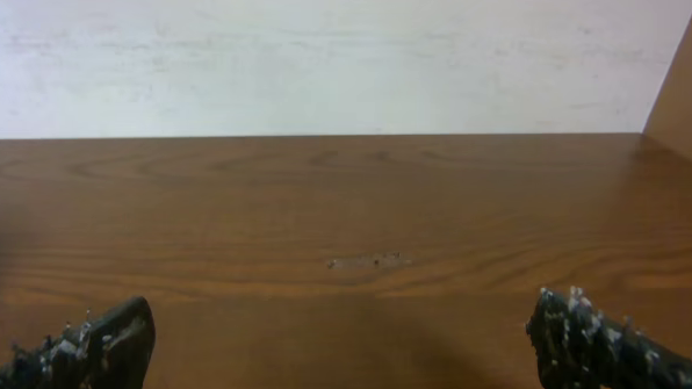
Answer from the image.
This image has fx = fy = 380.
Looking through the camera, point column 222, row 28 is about 20.4 inches away.
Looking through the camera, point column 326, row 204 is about 17.3 inches away.
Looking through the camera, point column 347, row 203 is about 17.4 inches away.
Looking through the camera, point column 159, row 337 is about 11.0 inches away.
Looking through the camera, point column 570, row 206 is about 17.7 inches away.
